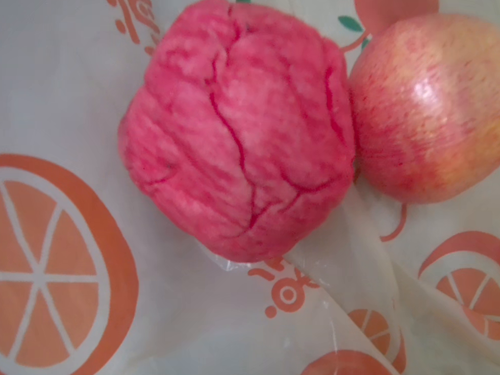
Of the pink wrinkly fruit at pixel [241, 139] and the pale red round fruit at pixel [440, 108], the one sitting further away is the pale red round fruit.
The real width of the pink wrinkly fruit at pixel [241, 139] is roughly 68 millimetres.
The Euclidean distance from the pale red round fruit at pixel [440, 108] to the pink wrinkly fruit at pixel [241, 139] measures 68 millimetres.
